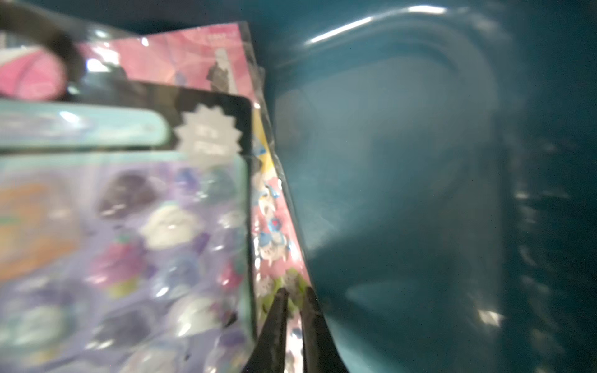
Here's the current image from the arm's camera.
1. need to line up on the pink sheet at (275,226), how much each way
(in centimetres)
left by 1.0, up by 2.6
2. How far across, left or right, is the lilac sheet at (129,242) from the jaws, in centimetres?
left by 5.5
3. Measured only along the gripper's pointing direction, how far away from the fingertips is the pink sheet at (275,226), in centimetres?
1.9
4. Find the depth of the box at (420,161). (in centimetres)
7.8
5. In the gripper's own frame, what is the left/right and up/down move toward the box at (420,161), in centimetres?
right by 4.6, up by 6.0
